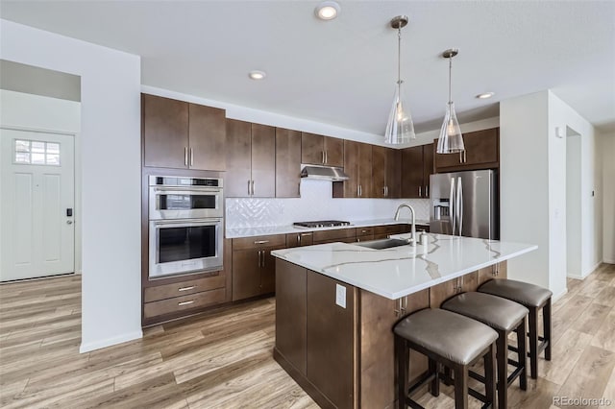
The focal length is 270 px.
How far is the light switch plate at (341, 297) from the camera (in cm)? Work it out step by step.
Edges: (340, 284), (340, 307)
Physical size ≈ 12.5 cm
Size in pixels = 307 − 284 = 23 px
Depth = focal length × physical size ÷ size in pixels = 270 × 12.5 ÷ 23 = 146.7 cm
